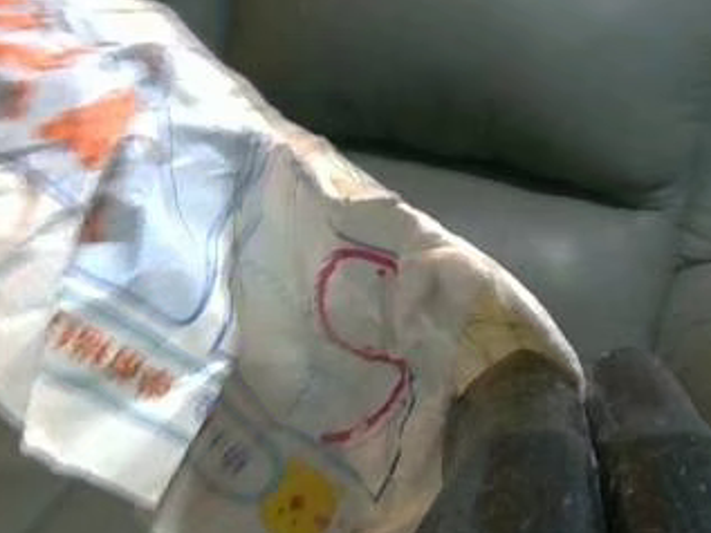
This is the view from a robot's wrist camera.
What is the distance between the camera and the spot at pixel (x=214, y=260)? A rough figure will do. It's roughly 14 cm from the lens.
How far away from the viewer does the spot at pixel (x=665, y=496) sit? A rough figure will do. Maybe 6 cm.
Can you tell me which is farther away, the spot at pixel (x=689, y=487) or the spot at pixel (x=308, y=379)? The spot at pixel (x=308, y=379) sits farther back.
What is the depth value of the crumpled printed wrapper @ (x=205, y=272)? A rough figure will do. About 13 cm.
